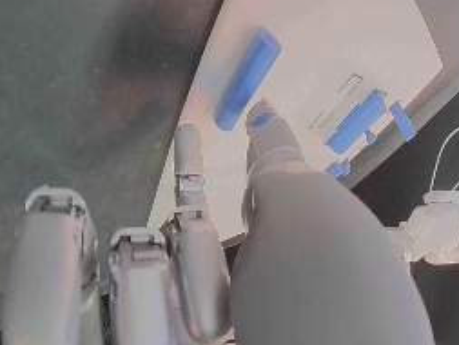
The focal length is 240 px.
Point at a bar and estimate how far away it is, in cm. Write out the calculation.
Pixel: (247, 77)
Opposite edges: (222, 129), (271, 34)
Size in pixels = √((271 - 222)² + (129 - 34)²) = 107 px
Physical size ≈ 5.3 cm
Distance = focal length · physical size / size in pixels = 240 · 5.3 / 107 = 11.9 cm
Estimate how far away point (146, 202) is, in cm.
19.5
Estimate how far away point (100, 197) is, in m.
0.155
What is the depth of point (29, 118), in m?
0.083
